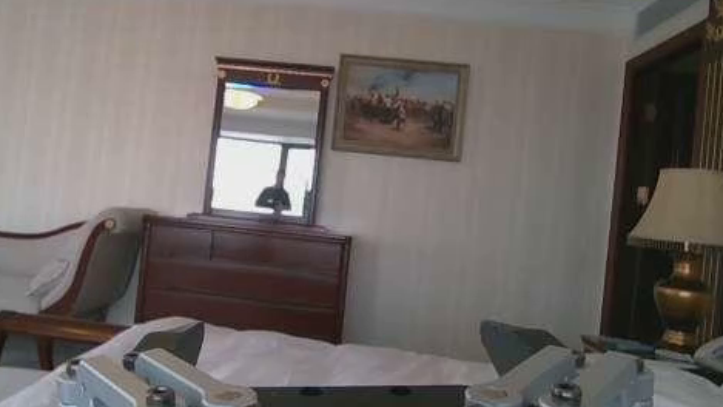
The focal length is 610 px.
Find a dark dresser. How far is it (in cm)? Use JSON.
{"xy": [221, 272], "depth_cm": 326.4}
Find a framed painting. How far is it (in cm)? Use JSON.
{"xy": [398, 108], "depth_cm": 367.6}
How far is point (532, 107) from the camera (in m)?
3.635
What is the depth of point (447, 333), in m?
3.619
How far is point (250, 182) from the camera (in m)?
3.697
